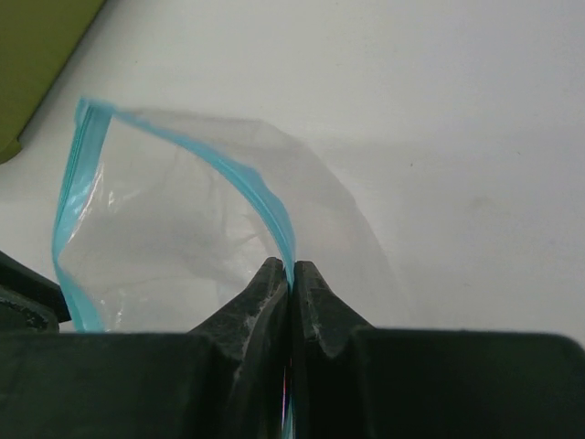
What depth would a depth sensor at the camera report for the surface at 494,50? 408 mm
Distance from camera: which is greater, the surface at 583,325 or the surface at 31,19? The surface at 31,19
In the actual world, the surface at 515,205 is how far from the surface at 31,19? 536 mm
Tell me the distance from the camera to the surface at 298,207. 409 mm
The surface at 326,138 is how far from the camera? 422 mm
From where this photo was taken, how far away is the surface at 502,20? 413 mm
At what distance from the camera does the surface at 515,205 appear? 373 mm
